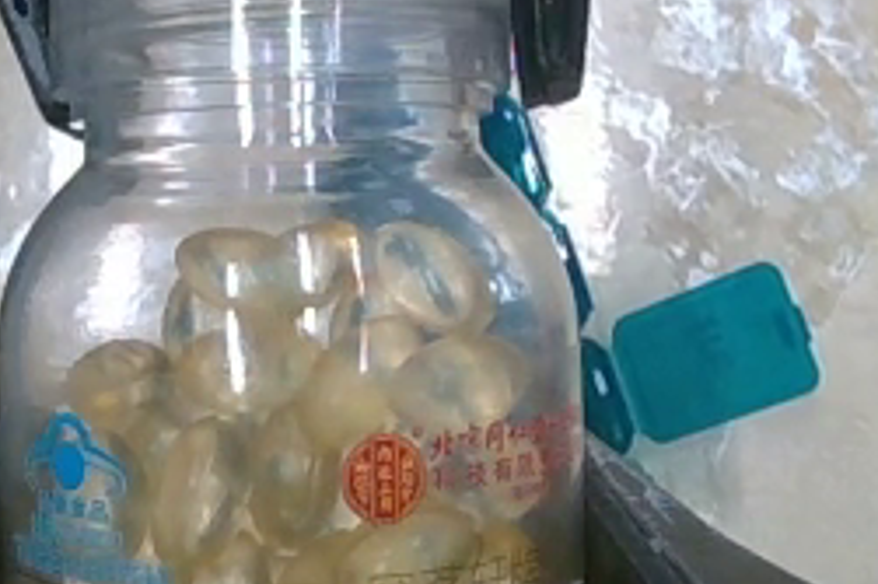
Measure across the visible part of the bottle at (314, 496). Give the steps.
Actual size ≈ 4.6 cm
Opposite edges: (3, 502), (577, 492)
Apparent size = √((577 − 3)² + (502 − 492)²) = 574 px
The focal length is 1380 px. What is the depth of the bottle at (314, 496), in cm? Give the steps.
Distance = focal length × actual size / apparent size = 1380 × 4.6 / 574 = 11.1 cm
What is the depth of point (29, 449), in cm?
10.9
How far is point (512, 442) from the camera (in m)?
0.105
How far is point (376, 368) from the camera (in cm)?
10.1
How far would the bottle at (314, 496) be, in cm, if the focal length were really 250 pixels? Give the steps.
Distance = focal length × actual size / apparent size = 250 × 4.6 / 574 = 2.0 cm
